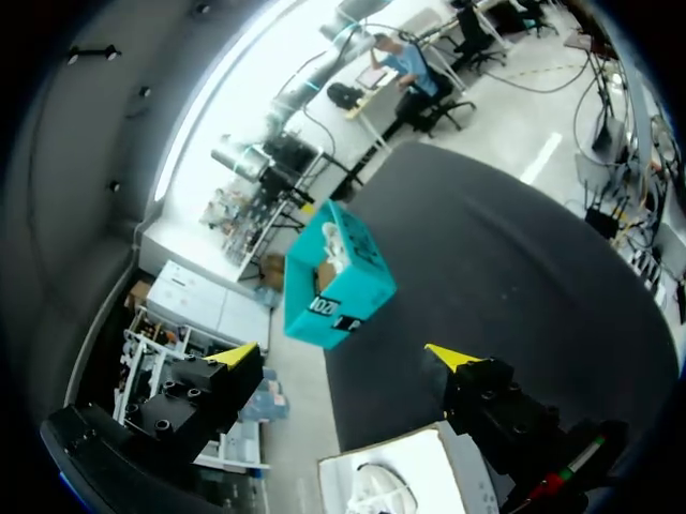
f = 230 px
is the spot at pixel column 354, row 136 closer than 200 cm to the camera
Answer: No.
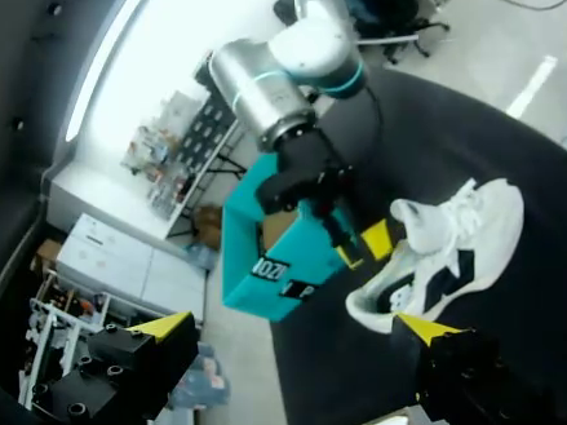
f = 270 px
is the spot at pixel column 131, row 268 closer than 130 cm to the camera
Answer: No.
